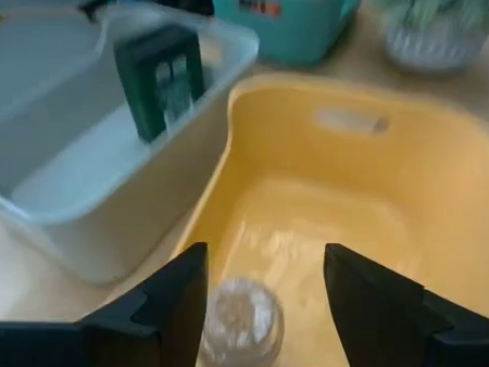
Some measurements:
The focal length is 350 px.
To bring the pale grey bin at (79, 163) to the middle of the view, should the image content be dragged left or right?
Answer:
Right
When adding a border on one side to centre the pale grey bin at (79, 163), which side is left without a border, left or right?
Answer:
Right
